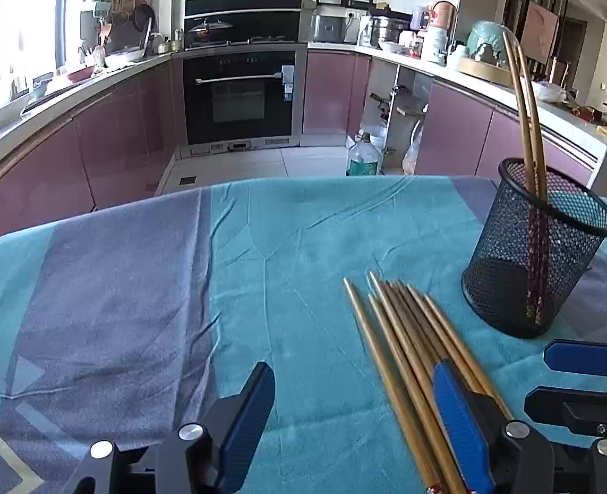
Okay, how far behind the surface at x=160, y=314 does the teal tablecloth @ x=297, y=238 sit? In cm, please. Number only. 6.1
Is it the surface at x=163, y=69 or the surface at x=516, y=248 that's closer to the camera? surface at x=516, y=248
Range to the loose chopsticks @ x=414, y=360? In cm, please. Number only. 16.4
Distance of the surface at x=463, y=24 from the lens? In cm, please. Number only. 127.5
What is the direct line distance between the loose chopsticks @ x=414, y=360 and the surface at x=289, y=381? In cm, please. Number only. 6.9
